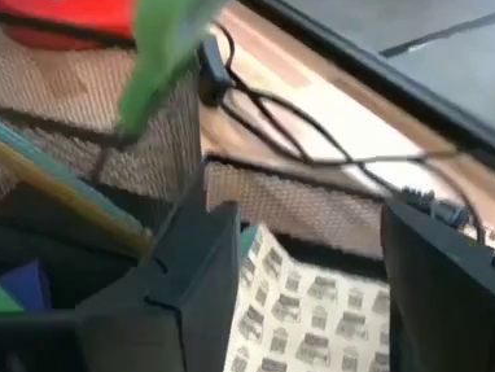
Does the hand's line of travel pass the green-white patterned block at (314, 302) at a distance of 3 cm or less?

nope

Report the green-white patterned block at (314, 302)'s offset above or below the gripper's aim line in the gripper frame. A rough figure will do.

The gripper should go 0.07 m down.

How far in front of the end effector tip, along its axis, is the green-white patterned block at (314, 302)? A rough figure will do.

Estimated 0.05 m.

